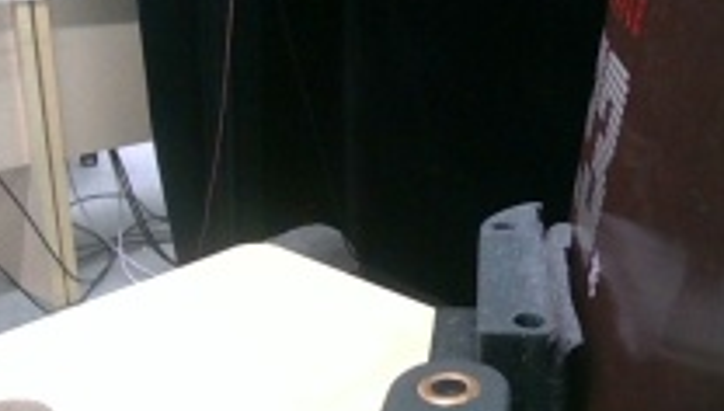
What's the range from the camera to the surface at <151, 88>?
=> approx. 1.41 meters
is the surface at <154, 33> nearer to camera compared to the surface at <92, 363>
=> nope
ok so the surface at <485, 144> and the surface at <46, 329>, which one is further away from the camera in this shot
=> the surface at <485, 144>
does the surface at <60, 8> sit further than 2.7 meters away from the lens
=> nope
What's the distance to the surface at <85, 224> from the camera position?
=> approx. 1.97 meters
